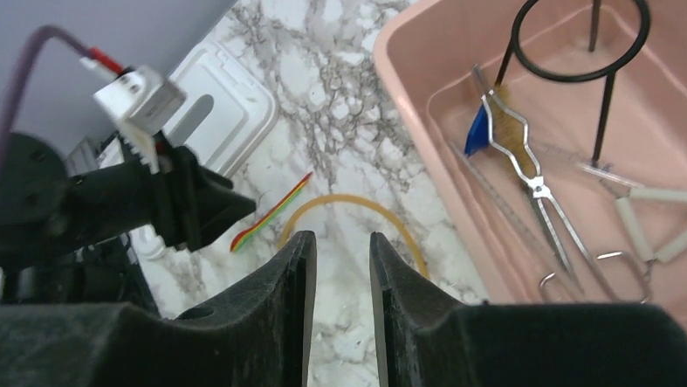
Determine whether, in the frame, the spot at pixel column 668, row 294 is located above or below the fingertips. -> Below
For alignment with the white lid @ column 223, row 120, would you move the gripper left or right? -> Left
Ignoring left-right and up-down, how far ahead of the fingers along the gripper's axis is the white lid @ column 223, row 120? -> Around 0.326 m
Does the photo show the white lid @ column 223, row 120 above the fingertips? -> Yes
